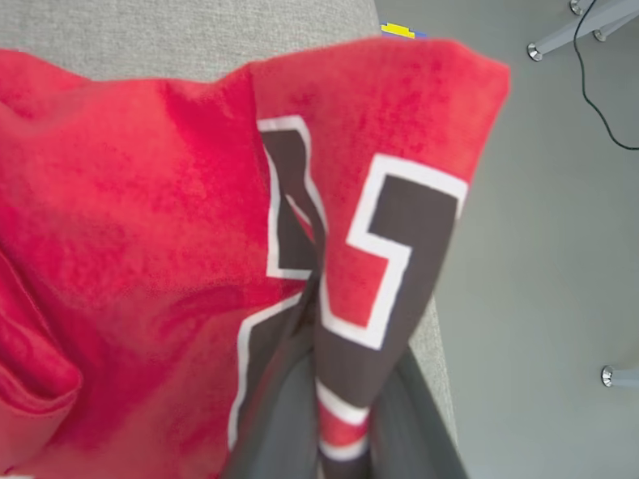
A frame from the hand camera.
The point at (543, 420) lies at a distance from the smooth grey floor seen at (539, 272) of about 0.318 m.
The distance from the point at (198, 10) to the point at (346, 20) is 0.087 m.
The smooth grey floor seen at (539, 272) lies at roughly 0.886 m from the camera.
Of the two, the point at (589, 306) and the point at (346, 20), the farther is the point at (589, 306).
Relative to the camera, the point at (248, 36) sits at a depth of 0.204 m.
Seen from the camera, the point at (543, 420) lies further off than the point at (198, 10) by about 0.635 m.
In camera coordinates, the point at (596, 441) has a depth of 0.874 m.
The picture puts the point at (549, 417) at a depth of 0.838 m.
